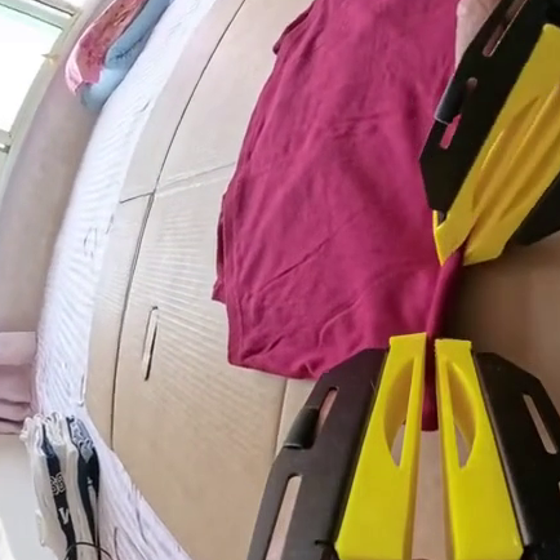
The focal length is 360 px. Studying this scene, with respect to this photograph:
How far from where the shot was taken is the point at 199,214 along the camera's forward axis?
28.02 inches

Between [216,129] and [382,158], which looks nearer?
[382,158]

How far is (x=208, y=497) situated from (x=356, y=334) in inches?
15.92

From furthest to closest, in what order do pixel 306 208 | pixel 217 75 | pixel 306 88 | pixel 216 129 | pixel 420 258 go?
pixel 217 75
pixel 216 129
pixel 306 88
pixel 306 208
pixel 420 258

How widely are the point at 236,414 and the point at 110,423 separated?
0.682 m

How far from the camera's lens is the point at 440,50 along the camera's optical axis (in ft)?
1.146

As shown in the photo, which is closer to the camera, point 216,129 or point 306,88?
point 306,88

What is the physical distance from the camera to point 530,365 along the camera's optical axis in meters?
0.220

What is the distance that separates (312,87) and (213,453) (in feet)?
1.805

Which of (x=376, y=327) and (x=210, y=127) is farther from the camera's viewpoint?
(x=210, y=127)

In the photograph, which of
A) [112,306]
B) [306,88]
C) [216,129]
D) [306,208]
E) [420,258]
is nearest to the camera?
[420,258]

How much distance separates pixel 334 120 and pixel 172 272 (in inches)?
17.96

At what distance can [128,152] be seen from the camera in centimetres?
153.4

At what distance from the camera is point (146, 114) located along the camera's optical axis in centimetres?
150.4

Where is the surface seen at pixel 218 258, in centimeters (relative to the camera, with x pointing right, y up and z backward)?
(-9.2, 3.2, -56.1)

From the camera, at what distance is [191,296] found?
661mm

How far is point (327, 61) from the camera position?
494 mm

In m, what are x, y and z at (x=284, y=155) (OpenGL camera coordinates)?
(-0.001, 0.169, -0.498)

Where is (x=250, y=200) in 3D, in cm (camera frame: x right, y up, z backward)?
(-4.4, 11.2, -53.0)

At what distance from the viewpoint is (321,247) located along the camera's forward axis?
39.4 centimetres

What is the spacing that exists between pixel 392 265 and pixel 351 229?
0.068m

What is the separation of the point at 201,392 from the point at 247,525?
8.49 inches

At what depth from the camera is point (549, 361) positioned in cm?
21.0
